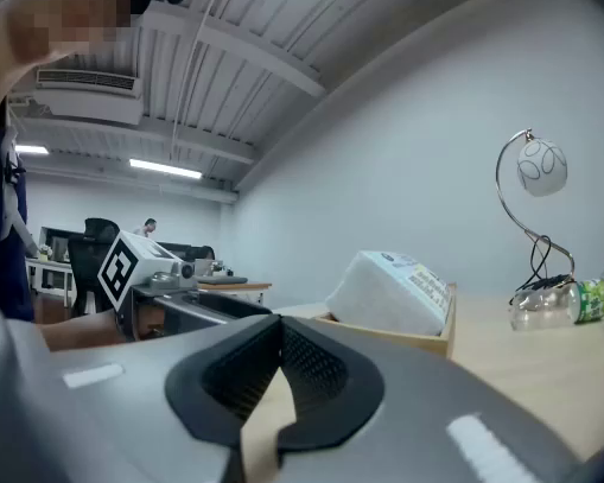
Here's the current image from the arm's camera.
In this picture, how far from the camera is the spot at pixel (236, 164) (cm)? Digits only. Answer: 328.0
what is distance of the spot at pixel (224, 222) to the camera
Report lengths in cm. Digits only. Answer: 385.9
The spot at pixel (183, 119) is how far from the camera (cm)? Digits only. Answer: 194.8
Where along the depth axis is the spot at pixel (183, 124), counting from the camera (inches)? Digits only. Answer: 80.0
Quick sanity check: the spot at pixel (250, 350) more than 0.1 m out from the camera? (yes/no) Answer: No
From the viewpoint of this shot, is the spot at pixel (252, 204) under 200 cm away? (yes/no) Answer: No
